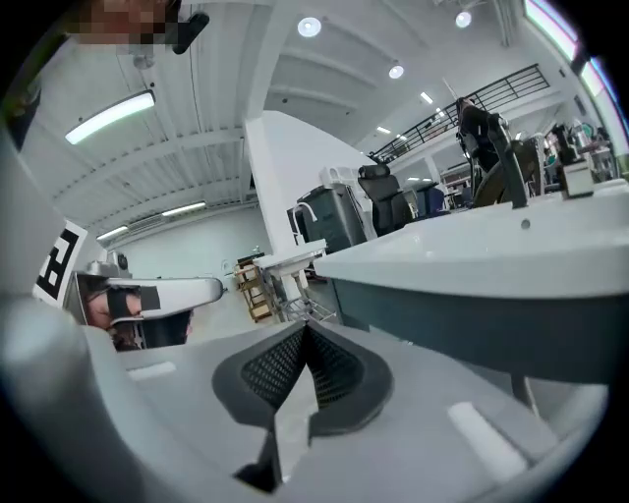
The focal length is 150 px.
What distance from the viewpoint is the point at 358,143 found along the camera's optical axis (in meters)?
6.23

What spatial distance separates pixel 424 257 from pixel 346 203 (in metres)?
1.48

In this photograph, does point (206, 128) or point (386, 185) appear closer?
point (386, 185)

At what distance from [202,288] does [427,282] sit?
8.01 inches

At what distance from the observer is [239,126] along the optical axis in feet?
6.05

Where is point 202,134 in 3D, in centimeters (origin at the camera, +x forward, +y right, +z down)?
(163.4, -163.3, -173.7)

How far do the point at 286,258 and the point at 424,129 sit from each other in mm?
6804

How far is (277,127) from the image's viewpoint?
2558mm

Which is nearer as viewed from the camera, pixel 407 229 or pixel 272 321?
pixel 407 229

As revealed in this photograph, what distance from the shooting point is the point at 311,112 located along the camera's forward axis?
474.3 cm

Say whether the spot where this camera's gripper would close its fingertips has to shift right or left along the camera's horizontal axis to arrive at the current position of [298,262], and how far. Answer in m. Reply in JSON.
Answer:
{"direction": "left", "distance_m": 0.074}

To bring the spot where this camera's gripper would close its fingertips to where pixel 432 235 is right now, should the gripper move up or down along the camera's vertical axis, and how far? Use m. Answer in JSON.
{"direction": "up", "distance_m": 0.082}

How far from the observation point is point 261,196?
1.56 metres

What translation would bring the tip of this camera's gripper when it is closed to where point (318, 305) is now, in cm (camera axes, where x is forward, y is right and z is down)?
(117.7, 8.6, 46.3)

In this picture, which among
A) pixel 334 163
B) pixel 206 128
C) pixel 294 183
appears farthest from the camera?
pixel 334 163

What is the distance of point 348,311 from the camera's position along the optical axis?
0.854 feet

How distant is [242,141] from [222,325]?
2863mm

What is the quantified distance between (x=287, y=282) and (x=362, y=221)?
107.3cm

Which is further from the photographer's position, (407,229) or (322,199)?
(322,199)

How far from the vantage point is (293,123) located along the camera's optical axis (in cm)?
275.7

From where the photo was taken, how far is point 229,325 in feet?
5.98

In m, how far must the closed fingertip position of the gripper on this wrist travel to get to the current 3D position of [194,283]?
0.10

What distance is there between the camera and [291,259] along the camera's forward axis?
93.1 centimetres

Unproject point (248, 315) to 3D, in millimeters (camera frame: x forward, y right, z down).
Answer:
(2044, -938, 1035)

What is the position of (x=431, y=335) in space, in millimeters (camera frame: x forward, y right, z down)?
(120, 132, 95)

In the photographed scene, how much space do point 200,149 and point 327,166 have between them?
2481 mm

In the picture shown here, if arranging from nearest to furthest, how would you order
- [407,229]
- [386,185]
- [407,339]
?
[407,339], [407,229], [386,185]
